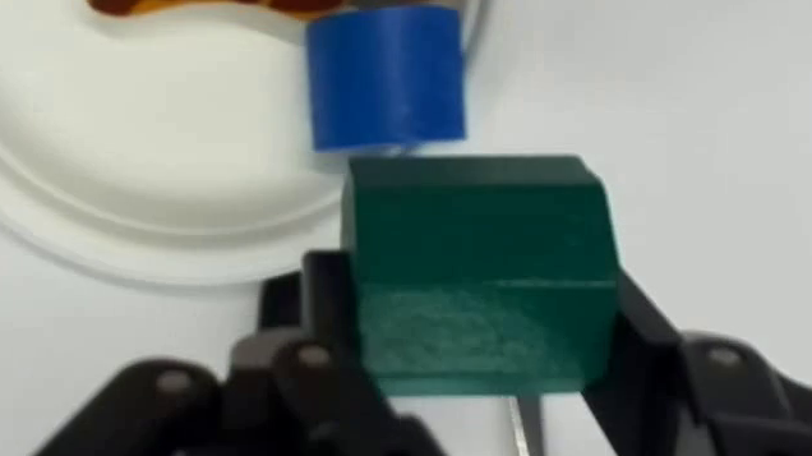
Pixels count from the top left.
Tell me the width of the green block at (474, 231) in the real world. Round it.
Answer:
That'd be about 4 centimeters.
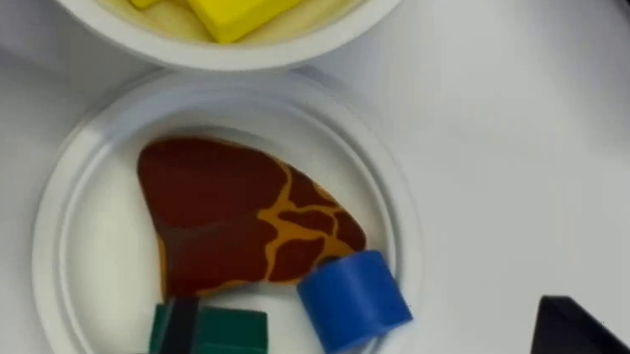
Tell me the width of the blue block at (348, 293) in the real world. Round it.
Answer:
That'd be about 3 centimeters.
